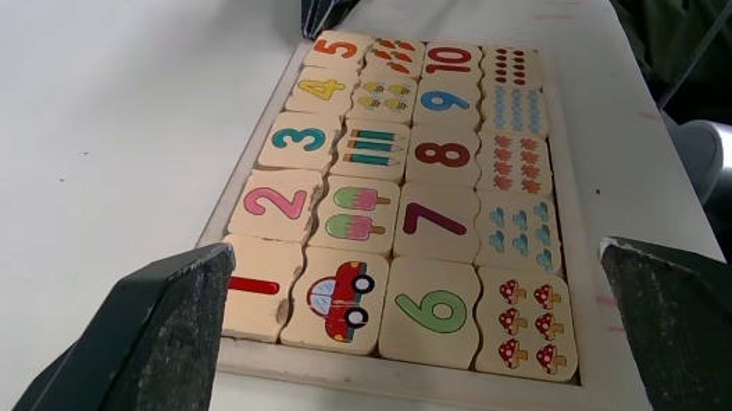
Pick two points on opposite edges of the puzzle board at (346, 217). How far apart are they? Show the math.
Real span ≈ 13.0 cm
Opposite edges: (215, 208), (581, 235)
Span in the image = √((581 - 215)² + (235 - 208)²) = 367 px
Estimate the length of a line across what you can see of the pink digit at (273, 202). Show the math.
Real span ≈ 2.3 cm
Opposite edges: (243, 200), (304, 205)
Span in the image = √((304 - 243)² + (205 - 200)²) = 61 px
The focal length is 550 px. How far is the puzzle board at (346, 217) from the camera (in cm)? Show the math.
Depth = focal length × real span / span in the image = 550 × 13.0 / 367 = 19.5 cm
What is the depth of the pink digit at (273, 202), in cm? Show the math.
Depth = focal length × real span / span in the image = 550 × 2.3 / 61 = 20.7 cm
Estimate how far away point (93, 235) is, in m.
0.189
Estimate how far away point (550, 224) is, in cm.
19.4
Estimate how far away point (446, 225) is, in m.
0.191
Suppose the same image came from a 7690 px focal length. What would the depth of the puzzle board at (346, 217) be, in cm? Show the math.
Depth = focal length × real span / span in the image = 7690 × 13.0 / 367 = 272.4 cm
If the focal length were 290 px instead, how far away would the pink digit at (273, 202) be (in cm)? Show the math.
Depth = focal length × real span / span in the image = 290 × 2.3 / 61 = 10.9 cm
